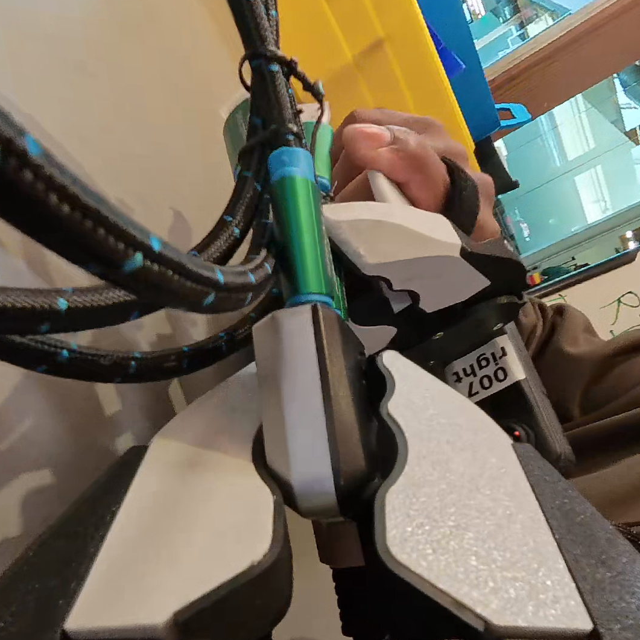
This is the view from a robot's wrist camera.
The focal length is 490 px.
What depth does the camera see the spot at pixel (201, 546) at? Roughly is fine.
The spot at pixel (201, 546) sits about 0.07 m away.
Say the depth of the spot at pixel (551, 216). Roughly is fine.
The spot at pixel (551, 216) sits about 4.26 m away.
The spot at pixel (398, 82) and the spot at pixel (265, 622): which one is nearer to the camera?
Looks like the spot at pixel (265, 622).
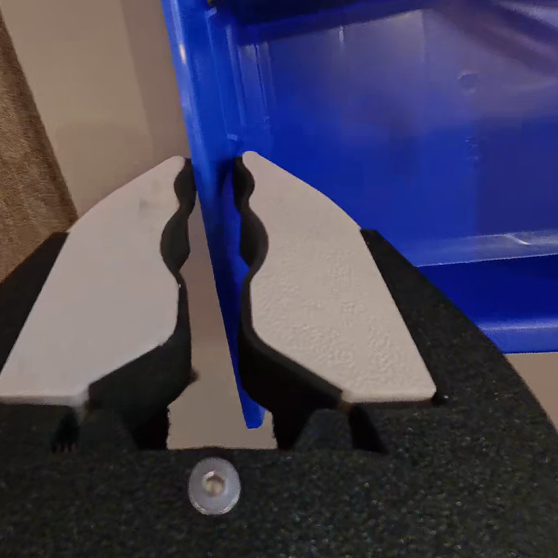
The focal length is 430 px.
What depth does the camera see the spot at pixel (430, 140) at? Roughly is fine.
The spot at pixel (430, 140) sits about 0.20 m away.
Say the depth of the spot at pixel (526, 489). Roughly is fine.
The spot at pixel (526, 489) sits about 0.06 m away.
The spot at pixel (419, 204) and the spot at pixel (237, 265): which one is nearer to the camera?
Looks like the spot at pixel (237, 265).
